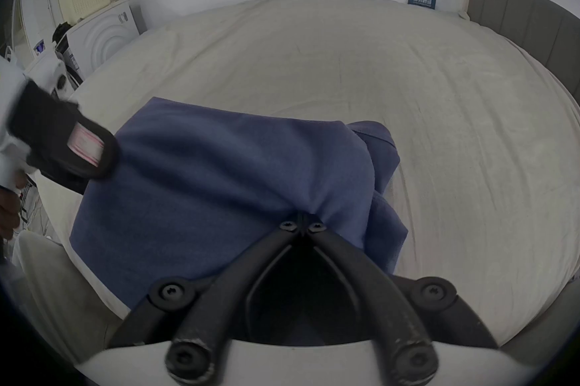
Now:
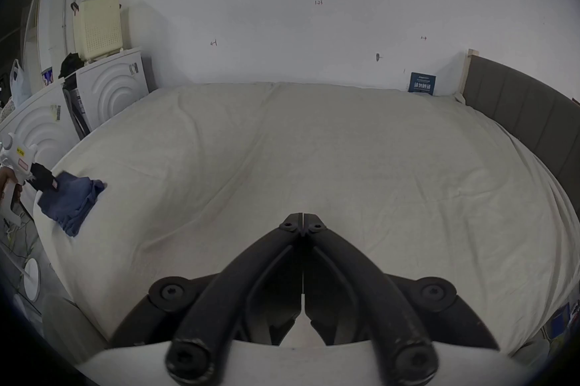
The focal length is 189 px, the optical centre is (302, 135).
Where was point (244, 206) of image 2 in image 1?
[206, 65]
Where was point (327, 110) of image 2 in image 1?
[313, 6]
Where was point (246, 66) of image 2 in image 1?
out of view
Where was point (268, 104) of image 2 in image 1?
[252, 9]
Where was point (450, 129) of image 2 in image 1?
[450, 27]
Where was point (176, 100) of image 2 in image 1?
[164, 29]
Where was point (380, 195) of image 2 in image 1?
[363, 48]
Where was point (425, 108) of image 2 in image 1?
[423, 13]
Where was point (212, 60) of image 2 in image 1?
out of view
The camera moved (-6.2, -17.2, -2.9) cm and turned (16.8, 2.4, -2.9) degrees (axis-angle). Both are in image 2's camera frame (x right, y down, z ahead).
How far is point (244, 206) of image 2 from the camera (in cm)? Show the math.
In image 1: (206, 65)
Lens distortion: too large to triangulate
Depth by eye ≈ 32.4 cm
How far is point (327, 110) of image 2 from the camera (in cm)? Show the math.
In image 1: (313, 6)
Lens distortion: too large to triangulate
Depth by eye ≈ 69.2 cm
